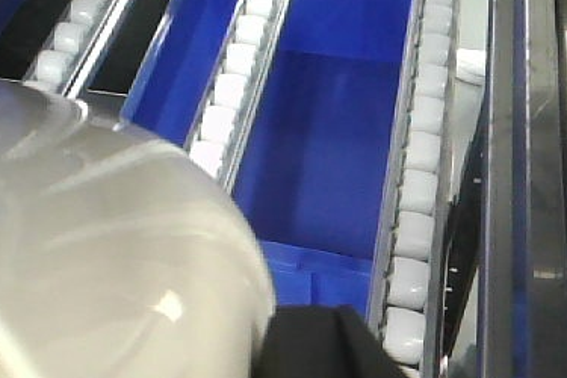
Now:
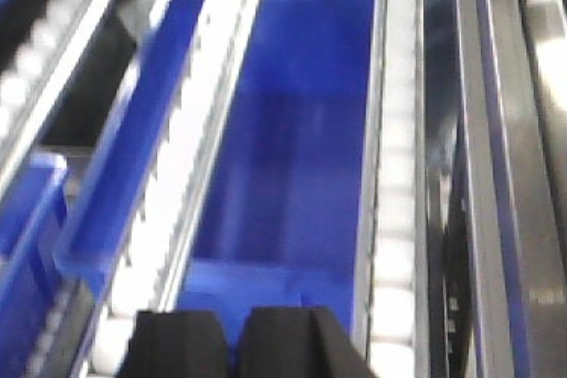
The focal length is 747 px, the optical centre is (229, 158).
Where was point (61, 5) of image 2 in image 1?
out of view
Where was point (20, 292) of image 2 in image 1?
hidden
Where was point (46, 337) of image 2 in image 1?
hidden
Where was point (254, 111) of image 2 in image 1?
[278, 70]
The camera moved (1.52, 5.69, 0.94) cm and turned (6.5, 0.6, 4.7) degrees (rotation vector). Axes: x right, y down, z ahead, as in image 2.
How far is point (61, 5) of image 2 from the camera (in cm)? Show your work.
Same point in image 1: out of view, so can't triangulate
Depth ≈ 64.4 cm
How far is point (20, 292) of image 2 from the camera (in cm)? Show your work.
Same point in image 1: hidden, so can't triangulate
Depth ≈ 92.8 cm
